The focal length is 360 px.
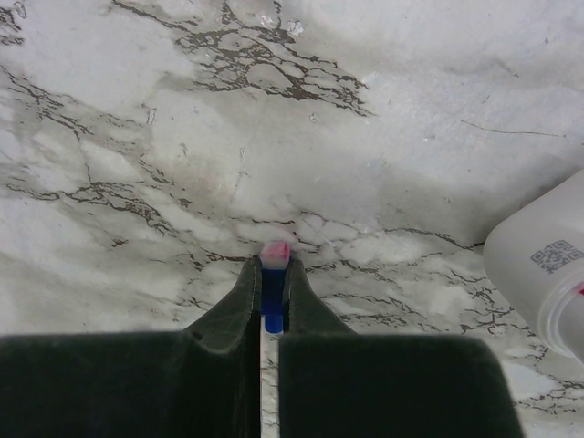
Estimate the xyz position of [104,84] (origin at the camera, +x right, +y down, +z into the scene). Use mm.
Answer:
(-68, -49, 127)

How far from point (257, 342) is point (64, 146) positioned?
107 mm

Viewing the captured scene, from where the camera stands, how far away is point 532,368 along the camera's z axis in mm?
168

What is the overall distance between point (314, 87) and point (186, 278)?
0.315 ft

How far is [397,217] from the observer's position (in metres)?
0.142

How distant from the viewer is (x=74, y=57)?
4.88 inches

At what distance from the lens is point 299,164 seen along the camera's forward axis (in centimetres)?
13.5

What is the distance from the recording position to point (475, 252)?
14.6 centimetres

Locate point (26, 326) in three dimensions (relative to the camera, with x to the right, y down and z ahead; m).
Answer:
(-0.130, 0.051, 0.172)

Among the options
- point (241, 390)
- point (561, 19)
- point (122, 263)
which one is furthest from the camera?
point (122, 263)

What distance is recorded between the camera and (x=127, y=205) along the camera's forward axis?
0.475 feet

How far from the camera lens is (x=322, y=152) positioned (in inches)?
5.24

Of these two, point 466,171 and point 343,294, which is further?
point 343,294

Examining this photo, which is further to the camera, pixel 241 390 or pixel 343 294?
pixel 343 294

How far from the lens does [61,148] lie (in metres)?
0.137

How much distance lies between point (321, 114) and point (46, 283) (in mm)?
144

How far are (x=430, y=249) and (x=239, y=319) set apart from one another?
0.093 meters
